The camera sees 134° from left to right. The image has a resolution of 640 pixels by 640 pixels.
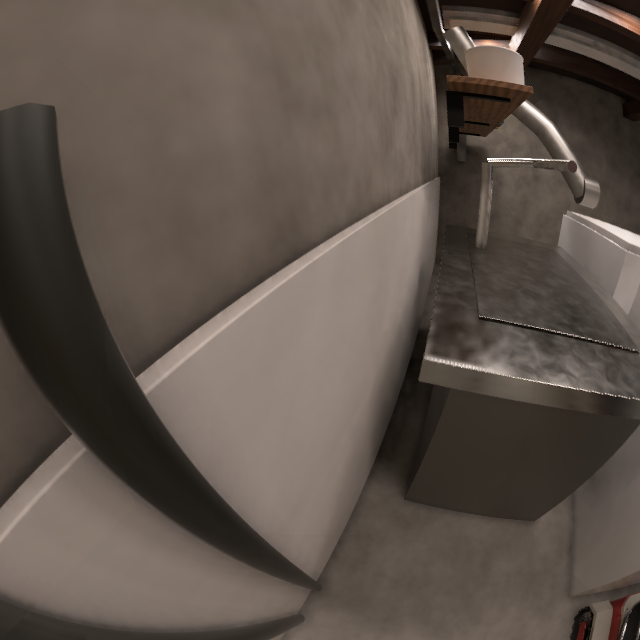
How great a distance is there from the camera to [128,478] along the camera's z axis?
76 mm

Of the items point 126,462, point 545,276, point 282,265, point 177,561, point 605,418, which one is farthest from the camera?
point 545,276

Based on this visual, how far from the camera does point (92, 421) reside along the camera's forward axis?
6.1 centimetres

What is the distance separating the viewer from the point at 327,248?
27.4cm

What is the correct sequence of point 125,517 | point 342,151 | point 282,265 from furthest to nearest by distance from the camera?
point 342,151, point 282,265, point 125,517

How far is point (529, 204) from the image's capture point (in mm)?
2354

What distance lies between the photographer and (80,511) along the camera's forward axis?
0.231 feet

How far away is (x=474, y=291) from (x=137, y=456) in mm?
856

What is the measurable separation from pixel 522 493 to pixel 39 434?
116.4 cm

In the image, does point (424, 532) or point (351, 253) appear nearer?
point (351, 253)

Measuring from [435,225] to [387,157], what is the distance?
7.208 ft

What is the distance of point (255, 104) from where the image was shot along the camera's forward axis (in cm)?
16.2

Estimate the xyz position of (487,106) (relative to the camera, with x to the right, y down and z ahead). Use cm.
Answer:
(99.9, -127.3, 106.2)

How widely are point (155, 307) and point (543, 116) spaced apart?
2296 millimetres

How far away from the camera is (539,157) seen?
6.588ft

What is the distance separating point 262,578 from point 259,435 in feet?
0.920

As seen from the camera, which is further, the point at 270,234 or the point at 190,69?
the point at 270,234

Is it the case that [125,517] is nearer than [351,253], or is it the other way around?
[125,517]

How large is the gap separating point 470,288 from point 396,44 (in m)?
0.802

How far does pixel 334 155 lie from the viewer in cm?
29.7

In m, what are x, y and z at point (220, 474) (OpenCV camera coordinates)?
(-0.073, 0.114, 0.170)

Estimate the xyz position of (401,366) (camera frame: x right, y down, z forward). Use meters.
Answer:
(0.386, 0.220, 1.247)

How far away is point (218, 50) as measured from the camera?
11.2 cm
